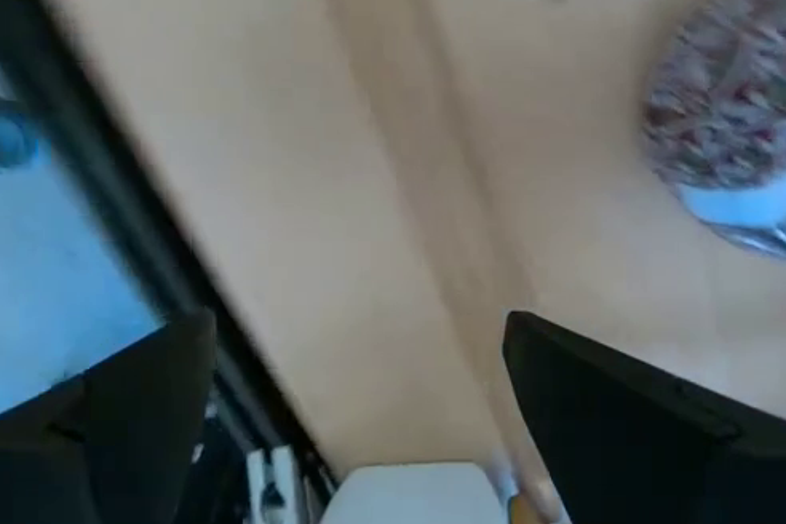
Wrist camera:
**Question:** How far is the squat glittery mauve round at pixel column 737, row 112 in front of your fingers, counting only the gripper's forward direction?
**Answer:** 0.8 centimetres

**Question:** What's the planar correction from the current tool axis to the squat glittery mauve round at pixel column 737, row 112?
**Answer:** right: 7.2 centimetres, up: 4.4 centimetres

